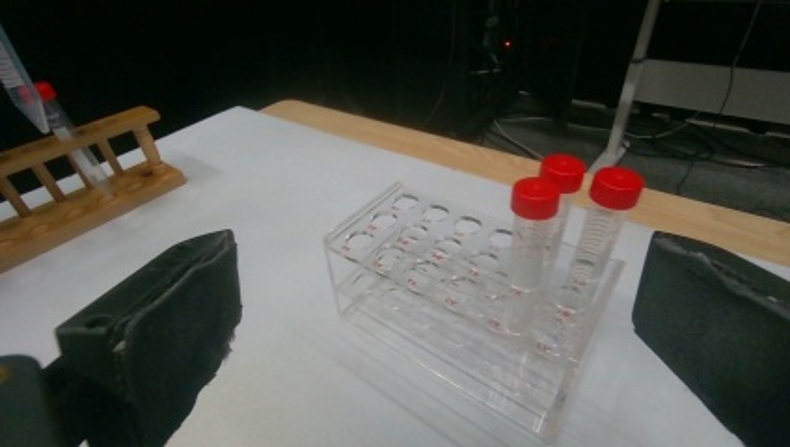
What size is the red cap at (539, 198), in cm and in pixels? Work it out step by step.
Real span ≈ 1.9 cm
Opposite edges: (513, 198), (558, 198)
Span in the image = 558 - 513 = 45 px
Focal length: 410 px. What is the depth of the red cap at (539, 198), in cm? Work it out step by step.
Depth = focal length * real span / span in the image = 410 * 1.9 / 45 = 17.3 cm
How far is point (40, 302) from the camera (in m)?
0.323
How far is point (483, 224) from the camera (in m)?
0.253
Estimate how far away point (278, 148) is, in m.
0.517
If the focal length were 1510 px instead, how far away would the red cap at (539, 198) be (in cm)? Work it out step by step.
Depth = focal length * real span / span in the image = 1510 * 1.9 / 45 = 63.8 cm
